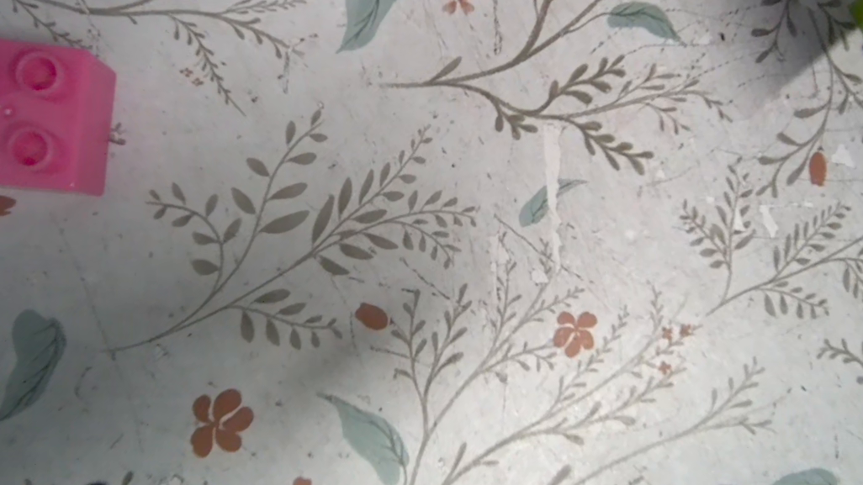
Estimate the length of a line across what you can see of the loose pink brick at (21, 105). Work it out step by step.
Physical size ≈ 3.1 cm
Endpoints: (11, 187), (30, 43)
Apparent size = √((30 - 11)² + (187 - 43)²) = 145 px
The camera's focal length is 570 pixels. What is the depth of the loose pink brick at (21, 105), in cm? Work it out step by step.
Distance = focal length · physical size / apparent size = 570 · 3.1 / 145 = 12.2 cm
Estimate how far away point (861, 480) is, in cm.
19.0
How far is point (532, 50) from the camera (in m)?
0.176
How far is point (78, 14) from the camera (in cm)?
15.1
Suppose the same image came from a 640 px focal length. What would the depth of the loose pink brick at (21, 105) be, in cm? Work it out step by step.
Distance = focal length · physical size / apparent size = 640 · 3.1 / 145 = 13.7 cm
